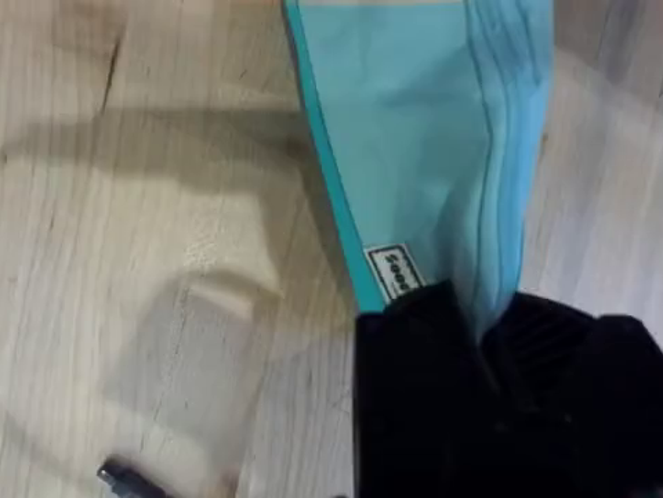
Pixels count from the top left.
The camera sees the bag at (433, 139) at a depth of 184 millimeters.
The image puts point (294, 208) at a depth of 242 millimeters.
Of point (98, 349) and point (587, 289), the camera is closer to point (98, 349).
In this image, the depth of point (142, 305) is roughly 232 millimeters.
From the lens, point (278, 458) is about 249 millimeters away.
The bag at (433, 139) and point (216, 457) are 178 millimeters apart.
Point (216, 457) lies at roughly 243 millimeters from the camera.
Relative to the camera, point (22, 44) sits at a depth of 216 millimeters.
